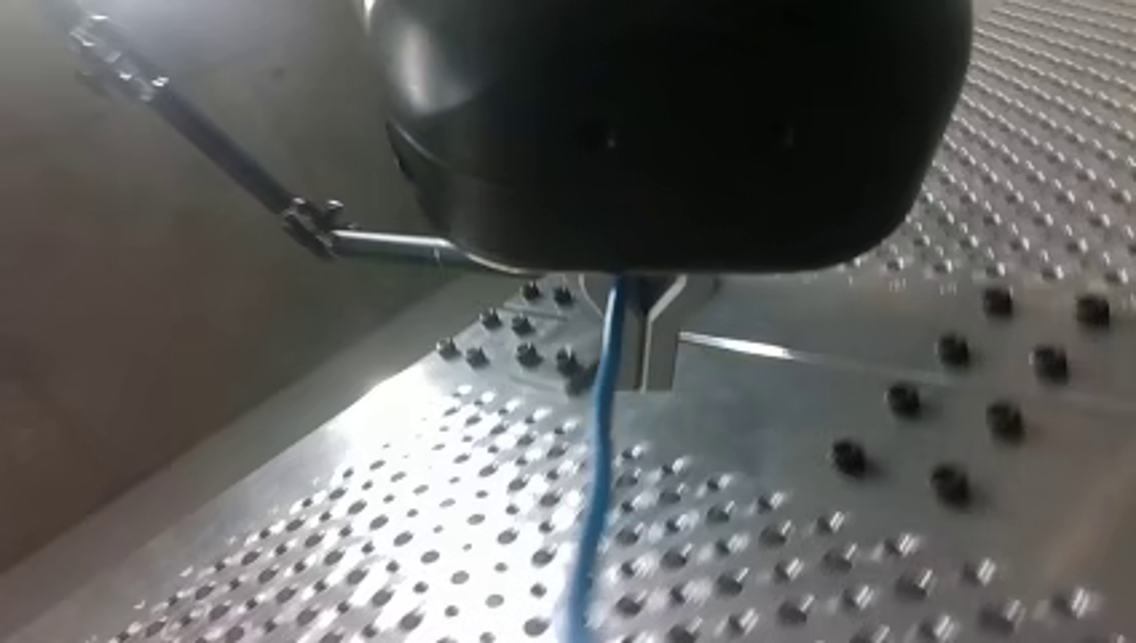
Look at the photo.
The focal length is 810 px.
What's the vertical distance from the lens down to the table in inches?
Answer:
The camera is at 6.2 inches.
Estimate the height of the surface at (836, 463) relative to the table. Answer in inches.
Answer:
Its height is 0.0 inches.
